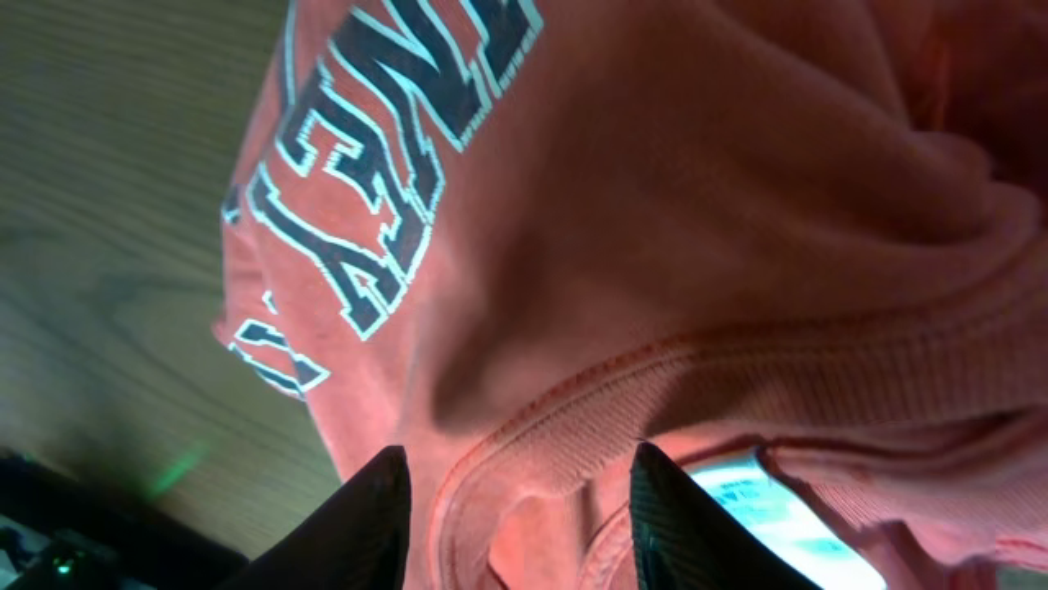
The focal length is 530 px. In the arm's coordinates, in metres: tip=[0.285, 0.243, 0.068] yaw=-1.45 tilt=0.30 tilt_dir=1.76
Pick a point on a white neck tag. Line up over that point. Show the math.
White neck tag: pixel (758, 500)
Spot straight below the gripper: (530, 456)
Error right in the image ~ 0.043 m
Error up in the image ~ -0.006 m
Image right, in the arm's axes = (cos(yaw), sin(yaw)) = (cos(-1.45), sin(-1.45)) = (0.121, -0.993)
Image up, in the arm's axes = (-sin(yaw), cos(yaw)) = (0.993, 0.121)
Move = error right * image right + error up * image up = 0.043 * (0.121, -0.993) + (-0.006) * (0.993, 0.121) = (-0.001, -0.043) m
New position = tip + move = (0.285, 0.243) + (-0.001, -0.043) = (0.284, 0.200) m
Length of the move = sqrt((-0.001)**2 + (-0.043)**2) = 0.043 m
Lined up before the move (within 0.02 m)? 0.043 >= 0.02, so no
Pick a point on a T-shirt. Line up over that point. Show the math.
T-shirt: pixel (616, 222)
Spot straight below the gripper: (530, 456)
Error right in the image ~ 0.010 m
Error up in the image ~ 0.044 m
Image right, in the arm's axes = (cos(yaw), sin(yaw)) = (cos(-1.45), sin(-1.45)) = (0.121, -0.993)
Image up, in the arm's axes = (-sin(yaw), cos(yaw)) = (0.993, 0.121)
Move = error right * image right + error up * image up = 0.010 * (0.121, -0.993) + 0.044 * (0.993, 0.121) = (0.045, -0.005) m
New position = tip + move = (0.285, 0.243) + (0.045, -0.005) = (0.330, 0.238) m
Length of the move = sqrt(0.045**2 + (-0.005)**2) = 0.045 m
Lined up before the move (within 0.02 m)? 0.045 >= 0.02, so no
